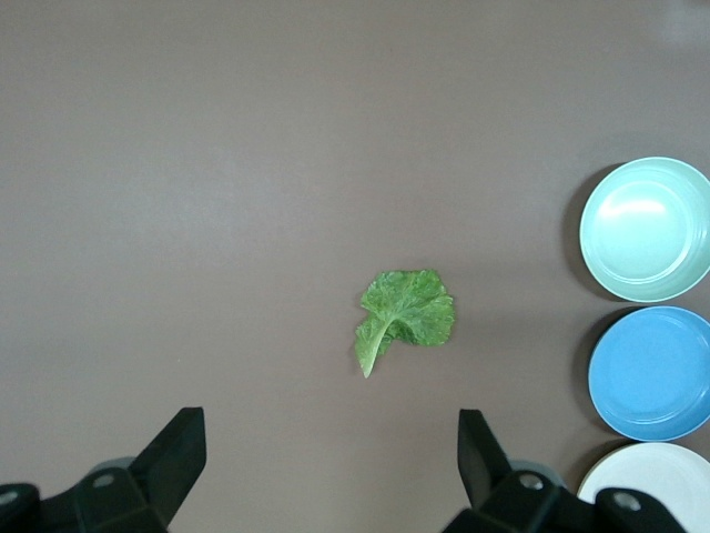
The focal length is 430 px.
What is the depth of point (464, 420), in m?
0.144
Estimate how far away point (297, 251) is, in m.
0.613
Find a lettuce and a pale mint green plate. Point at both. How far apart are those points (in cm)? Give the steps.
Lettuce: pixel (407, 302), depth ≈ 60.4 cm
Pale mint green plate: pixel (645, 228), depth ≈ 60.5 cm
Difference in the image plane ≈ 35.4 cm
Depth difference = 60.5 − 60.4 = 0.1 cm
Total distance = √(difference in the image plane² + depth difference²) = √(35.4² + 0.1²) = 35.4 cm
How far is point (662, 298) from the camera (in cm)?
59.9
